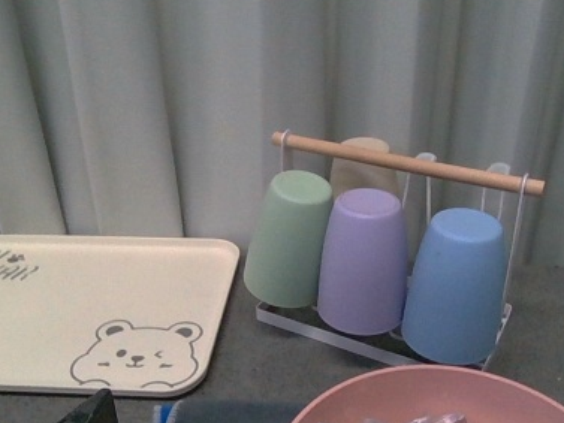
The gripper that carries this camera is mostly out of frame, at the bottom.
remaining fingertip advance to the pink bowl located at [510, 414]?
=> 211 mm
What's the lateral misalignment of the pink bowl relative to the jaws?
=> Right 128 mm
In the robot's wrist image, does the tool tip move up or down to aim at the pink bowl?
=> Down
